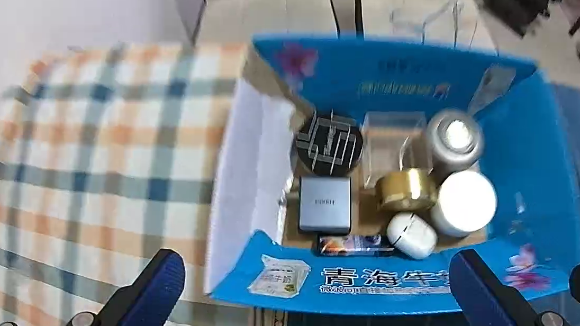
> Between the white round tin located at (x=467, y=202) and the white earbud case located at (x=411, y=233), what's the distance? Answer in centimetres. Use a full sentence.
The distance of the white round tin located at (x=467, y=202) from the white earbud case located at (x=411, y=233) is about 6.8 cm.
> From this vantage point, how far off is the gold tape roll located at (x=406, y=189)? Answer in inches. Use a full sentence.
Looking through the camera, the gold tape roll located at (x=406, y=189) is about 12.2 in away.
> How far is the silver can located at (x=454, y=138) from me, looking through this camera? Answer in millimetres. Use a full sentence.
The silver can located at (x=454, y=138) lies at roughly 324 mm from the camera.
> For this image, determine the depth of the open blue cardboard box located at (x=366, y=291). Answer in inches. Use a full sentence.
Looking through the camera, the open blue cardboard box located at (x=366, y=291) is about 9.5 in away.
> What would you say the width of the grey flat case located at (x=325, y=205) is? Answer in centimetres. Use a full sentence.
In reality, the grey flat case located at (x=325, y=205) is 5.4 cm wide.
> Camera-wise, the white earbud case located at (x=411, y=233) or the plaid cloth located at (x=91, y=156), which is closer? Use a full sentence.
For the white earbud case located at (x=411, y=233) versus the plaid cloth located at (x=91, y=156), closer to the camera is the white earbud case.
